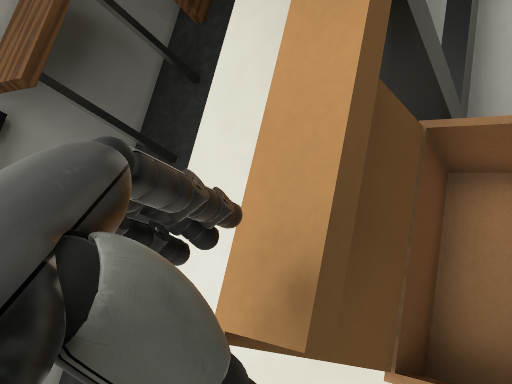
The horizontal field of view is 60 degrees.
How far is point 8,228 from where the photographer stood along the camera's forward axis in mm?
67

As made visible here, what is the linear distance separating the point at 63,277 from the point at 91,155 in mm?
35

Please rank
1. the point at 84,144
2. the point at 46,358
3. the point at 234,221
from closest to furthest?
the point at 46,358
the point at 84,144
the point at 234,221

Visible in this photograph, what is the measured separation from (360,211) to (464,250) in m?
0.203

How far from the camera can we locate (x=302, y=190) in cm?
22.0

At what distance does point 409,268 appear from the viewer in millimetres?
391

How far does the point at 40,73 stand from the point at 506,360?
1.435 metres

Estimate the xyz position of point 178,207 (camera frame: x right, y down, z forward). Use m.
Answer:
(-0.025, 0.005, 0.144)

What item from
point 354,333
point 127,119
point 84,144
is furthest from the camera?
point 127,119

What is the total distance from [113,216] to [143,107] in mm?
2131

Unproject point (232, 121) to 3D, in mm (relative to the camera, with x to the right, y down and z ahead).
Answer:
(-39, -117, 740)

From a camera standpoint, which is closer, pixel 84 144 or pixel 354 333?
pixel 84 144

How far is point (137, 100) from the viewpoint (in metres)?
2.092

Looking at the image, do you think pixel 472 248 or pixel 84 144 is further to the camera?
pixel 472 248

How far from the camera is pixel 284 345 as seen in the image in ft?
0.641

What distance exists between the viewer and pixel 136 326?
0.074 metres

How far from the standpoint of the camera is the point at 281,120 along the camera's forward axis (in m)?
0.250

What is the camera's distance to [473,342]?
44.0cm

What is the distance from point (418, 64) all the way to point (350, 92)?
20.2 cm

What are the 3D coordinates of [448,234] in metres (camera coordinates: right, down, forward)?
(0.211, 0.047, 0.488)

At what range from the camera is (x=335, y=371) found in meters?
0.508

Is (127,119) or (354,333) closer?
(354,333)

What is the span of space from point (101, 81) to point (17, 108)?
397 millimetres
